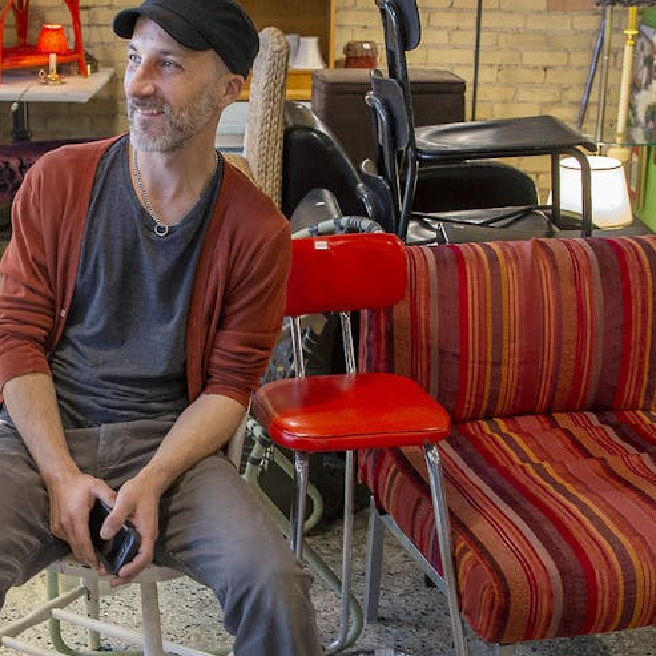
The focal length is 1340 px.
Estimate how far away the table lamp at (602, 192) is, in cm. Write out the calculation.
Edges: (559, 192), (629, 192)
Physical size: about 27.7 cm
Apparent size = 629 - 559 = 70 px
Depth = focal length * physical size / apparent size = 1340 * 27.7 / 70 = 530.3 cm
